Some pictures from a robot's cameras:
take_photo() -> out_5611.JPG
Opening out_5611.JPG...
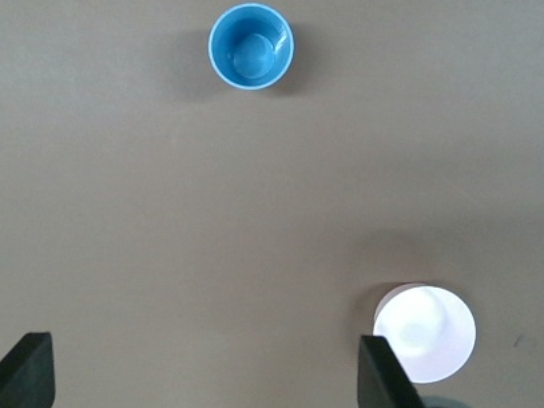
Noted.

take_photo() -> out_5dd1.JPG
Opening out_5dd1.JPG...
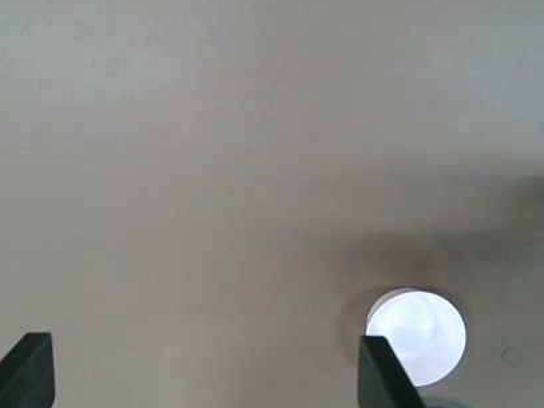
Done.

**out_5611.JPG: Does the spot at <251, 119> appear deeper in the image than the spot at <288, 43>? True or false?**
true

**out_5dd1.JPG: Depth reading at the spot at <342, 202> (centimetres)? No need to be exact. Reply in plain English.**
The picture puts the spot at <342, 202> at a depth of 65 centimetres.

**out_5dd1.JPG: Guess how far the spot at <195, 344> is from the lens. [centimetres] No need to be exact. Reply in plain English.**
As far as I can tell, the spot at <195, 344> is 67 centimetres from the camera.

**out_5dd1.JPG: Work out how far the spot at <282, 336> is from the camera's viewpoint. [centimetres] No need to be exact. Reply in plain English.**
From where the picture was taken, the spot at <282, 336> is about 68 centimetres away.

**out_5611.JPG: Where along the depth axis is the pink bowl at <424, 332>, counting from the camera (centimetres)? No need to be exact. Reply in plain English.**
The scene depth at the pink bowl at <424, 332> is 67 centimetres.

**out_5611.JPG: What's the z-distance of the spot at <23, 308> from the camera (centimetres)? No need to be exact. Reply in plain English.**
Along the camera's viewing axis, the spot at <23, 308> is 65 centimetres out.

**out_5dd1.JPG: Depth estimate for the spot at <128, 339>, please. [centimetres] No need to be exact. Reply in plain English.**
In camera coordinates, the spot at <128, 339> has a depth of 67 centimetres.

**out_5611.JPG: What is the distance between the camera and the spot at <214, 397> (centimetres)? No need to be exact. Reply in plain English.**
Seen from the camera, the spot at <214, 397> lies at a depth of 68 centimetres.

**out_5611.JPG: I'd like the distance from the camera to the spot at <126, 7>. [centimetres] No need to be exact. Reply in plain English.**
The camera sees the spot at <126, 7> at a depth of 58 centimetres.

